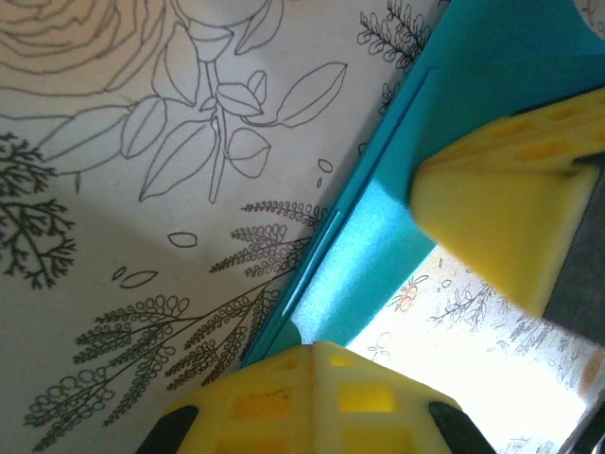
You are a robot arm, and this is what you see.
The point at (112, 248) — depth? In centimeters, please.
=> About 6.2 cm from the camera.
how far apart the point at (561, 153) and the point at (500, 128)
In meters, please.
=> I get 0.031 m.
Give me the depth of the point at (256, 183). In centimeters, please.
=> Close to 7.4 cm.
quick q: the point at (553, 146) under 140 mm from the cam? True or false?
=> true
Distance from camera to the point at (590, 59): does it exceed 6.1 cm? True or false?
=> true
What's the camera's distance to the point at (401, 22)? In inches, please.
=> 3.4 in or so.
